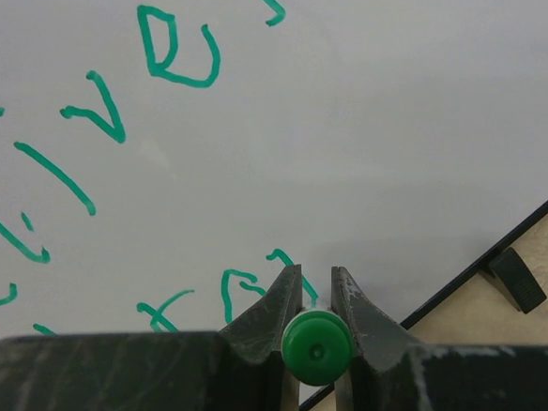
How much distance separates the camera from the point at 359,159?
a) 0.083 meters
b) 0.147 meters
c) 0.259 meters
b) 0.147 meters
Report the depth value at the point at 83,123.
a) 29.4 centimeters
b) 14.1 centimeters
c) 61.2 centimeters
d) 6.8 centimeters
b) 14.1 centimeters
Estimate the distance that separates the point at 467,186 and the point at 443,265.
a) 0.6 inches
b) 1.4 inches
b) 1.4 inches
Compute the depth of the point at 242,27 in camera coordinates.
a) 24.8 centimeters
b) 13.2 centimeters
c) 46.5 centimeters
b) 13.2 centimeters
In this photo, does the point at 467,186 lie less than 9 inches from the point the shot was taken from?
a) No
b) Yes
b) Yes
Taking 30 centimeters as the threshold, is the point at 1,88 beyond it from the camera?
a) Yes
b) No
b) No
